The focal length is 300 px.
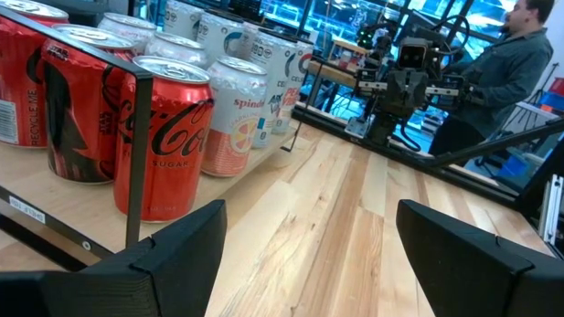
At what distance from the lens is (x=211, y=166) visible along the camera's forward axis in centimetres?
32.4

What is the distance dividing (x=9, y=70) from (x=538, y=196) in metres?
0.943

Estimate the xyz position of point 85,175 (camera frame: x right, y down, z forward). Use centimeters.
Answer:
(-16.4, 1.5, 24.7)

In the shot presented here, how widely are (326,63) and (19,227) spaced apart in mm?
2076

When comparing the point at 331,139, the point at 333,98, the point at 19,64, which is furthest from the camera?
the point at 333,98

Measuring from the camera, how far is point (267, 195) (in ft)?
1.382

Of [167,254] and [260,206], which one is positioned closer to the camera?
[167,254]

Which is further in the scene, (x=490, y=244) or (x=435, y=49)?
(x=435, y=49)

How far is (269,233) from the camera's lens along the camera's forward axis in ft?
1.147

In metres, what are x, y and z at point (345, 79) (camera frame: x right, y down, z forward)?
(0.456, -0.559, 2.108)

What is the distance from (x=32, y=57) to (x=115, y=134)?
0.088 m

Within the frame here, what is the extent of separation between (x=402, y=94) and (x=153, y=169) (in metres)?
0.439

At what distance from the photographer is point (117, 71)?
216 millimetres

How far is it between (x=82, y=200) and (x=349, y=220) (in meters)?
0.324

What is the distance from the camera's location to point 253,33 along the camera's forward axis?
0.387m

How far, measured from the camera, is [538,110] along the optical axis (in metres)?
3.130

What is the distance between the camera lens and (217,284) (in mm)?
265

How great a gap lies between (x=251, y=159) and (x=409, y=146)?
554mm

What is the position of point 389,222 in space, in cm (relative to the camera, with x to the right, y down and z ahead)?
(16.8, 10.0, 45.6)

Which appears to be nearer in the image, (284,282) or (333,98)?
(284,282)

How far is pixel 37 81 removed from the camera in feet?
0.804

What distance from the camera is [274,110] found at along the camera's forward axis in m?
0.418

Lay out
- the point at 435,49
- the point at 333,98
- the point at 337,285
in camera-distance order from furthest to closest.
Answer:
the point at 333,98 > the point at 435,49 > the point at 337,285
